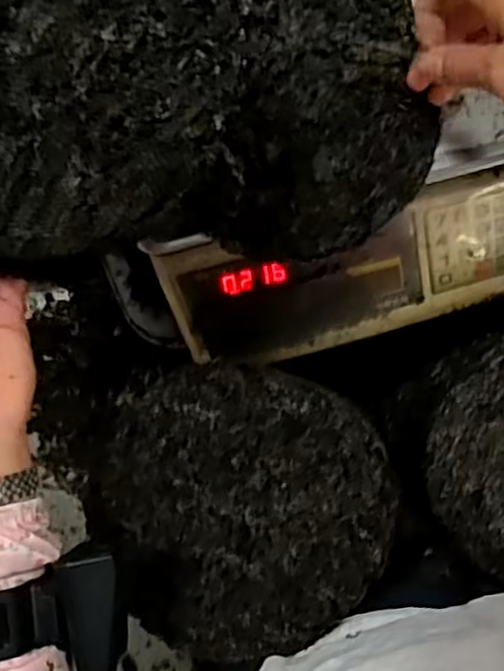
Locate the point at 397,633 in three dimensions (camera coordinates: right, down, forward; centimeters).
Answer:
(8.3, 17.0, 34.9)

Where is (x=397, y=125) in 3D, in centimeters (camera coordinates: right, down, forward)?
(10.3, -13.7, 47.0)

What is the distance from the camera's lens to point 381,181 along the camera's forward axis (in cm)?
46.6

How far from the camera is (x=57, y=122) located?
366 millimetres

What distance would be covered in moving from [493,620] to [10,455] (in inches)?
10.61

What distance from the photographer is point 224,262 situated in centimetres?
52.5

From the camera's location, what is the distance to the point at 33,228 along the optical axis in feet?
1.223

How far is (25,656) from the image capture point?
13.94 inches

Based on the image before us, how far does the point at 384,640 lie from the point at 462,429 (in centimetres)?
21.1

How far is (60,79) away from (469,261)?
12.46 inches

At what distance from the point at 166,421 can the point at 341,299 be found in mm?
175

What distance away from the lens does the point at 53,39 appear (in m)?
0.369

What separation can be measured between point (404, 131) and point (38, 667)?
39.5cm

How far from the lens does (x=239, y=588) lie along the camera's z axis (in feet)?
1.468

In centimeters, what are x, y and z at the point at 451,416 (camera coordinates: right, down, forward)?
(16.1, 6.6, 50.8)

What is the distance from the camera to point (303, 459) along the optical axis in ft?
1.469

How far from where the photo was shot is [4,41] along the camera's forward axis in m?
0.375

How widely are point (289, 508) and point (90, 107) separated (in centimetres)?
25.6
